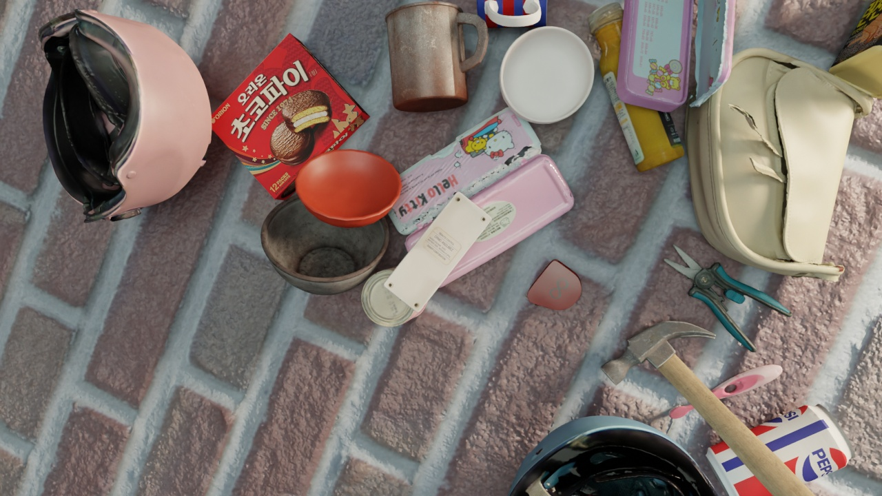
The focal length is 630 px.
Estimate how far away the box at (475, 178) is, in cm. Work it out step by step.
Edge pixels: (405, 247), (549, 156)
Actual span across the view ~ 19.9 cm
Span in pixels = sqrt((549 - 405)**2 + (247 - 156)**2) = 170 px
Distance = focal length * actual span / span in pixels = 630 * 19.9 / 170 = 73.7 cm
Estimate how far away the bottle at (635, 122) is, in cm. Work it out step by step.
Edge pixels: (602, 6), (663, 164)
Actual span across the view ~ 19.0 cm
Span in pixels = sqrt((663 - 602)**2 + (164 - 6)**2) = 169 px
Distance = focal length * actual span / span in pixels = 630 * 19.0 / 169 = 70.8 cm
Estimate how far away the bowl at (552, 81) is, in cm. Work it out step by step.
Edge pixels: (546, 26), (546, 124)
Actual span across the view ~ 11.1 cm
Span in pixels = 124 - 26 = 98 px
Distance = focal length * actual span / span in pixels = 630 * 11.1 / 98 = 71.4 cm
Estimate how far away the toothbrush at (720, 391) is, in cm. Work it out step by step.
Edge pixels: (669, 411), (781, 367)
Actual span across the view ~ 13.8 cm
Span in pixels = sqrt((781 - 669)**2 + (411 - 367)**2) = 120 px
Distance = focal length * actual span / span in pixels = 630 * 13.8 / 120 = 72.5 cm
